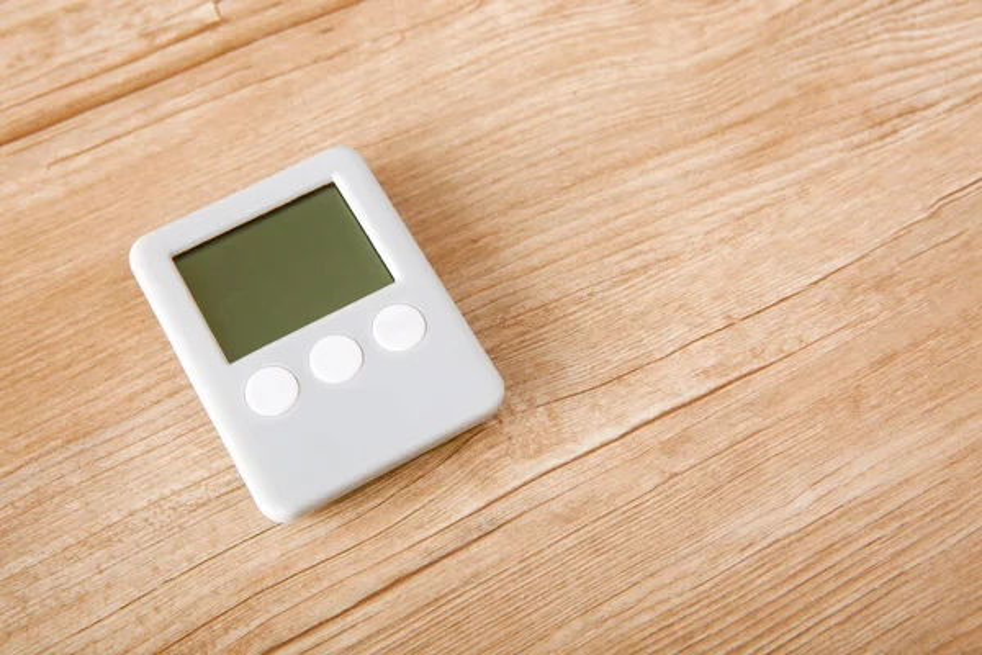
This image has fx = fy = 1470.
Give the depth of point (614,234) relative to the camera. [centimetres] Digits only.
33.5
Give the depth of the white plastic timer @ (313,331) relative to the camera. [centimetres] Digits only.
31.2
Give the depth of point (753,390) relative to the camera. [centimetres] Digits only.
32.3
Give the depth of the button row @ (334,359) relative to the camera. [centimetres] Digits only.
30.9
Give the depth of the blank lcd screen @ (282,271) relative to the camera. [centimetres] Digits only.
31.8
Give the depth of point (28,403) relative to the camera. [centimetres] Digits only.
32.0
